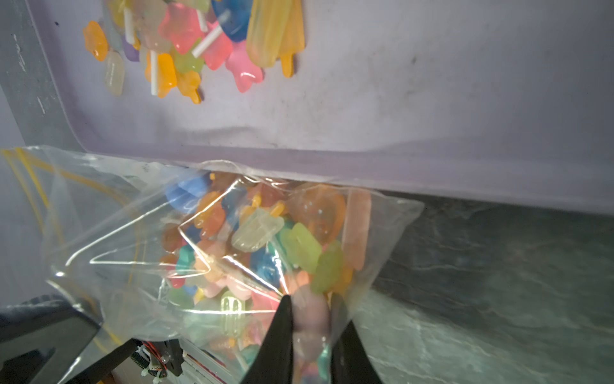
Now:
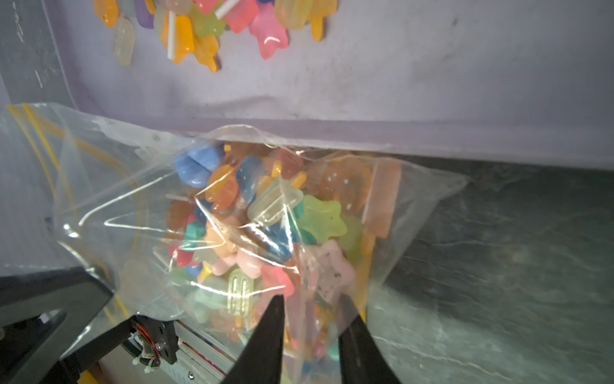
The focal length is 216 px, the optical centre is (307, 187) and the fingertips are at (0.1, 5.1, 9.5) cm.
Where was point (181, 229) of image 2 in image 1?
[173, 256]
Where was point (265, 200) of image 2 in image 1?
[247, 230]
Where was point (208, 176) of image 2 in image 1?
[197, 203]
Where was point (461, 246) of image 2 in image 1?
[437, 270]
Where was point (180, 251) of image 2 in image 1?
[169, 279]
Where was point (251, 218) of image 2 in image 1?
[235, 246]
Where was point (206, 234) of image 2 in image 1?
[195, 261]
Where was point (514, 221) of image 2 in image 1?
[485, 248]
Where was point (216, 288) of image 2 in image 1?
[210, 309]
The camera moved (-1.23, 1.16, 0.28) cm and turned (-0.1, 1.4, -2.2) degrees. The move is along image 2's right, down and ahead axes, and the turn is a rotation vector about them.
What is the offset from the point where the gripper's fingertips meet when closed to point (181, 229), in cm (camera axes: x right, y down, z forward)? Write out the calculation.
Match in image 1: (173, 256)
Lens distortion: small, but non-square pixels can throw off triangulation
Depth by eye ≈ 11.1 cm
Right of the camera ≈ -6.5 cm
Down from the camera ≈ 2.0 cm
From the fingertips = (right, down, depth) - fingertips = (-6.5, 2.0, 11.1) - (0.1, 5.1, 9.5) = (-6.6, -3.1, 1.6) cm
Is that point where the fingertips would close? no
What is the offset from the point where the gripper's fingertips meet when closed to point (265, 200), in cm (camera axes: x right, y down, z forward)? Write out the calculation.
Match in image 1: (247, 230)
Lens distortion: small
Without the rotation = (247, 230) rotated by (0.1, -1.4, 2.2) degrees = (240, 227)
Shift in y = 227 - 200 = 27 px
Pixels from centre = 227 - 187 = 40 px
Depth = (focal length · move down - pixels from centre · move ahead) / shift = (216 · 1.16 - 40 · 0.28) / 27 = (250.56 - 11.2) / 27 = 239.36 / 27 = 8.9 cm
Right of the camera = (x - centre x) · depth / focal length = (265 - 307) · 8.9 / 216 = -1.7 cm
Down from the camera = (y - centre y) · depth / focal length = (200 - 187) · 8.9 / 216 = 0.5 cm
From the fingertips = (right, down, depth) - fingertips = (-1.7, 0.5, 8.9) - (0.1, 5.1, 9.5) = (-1.8, -4.6, -0.6) cm
Is that point where the fingertips would close? no
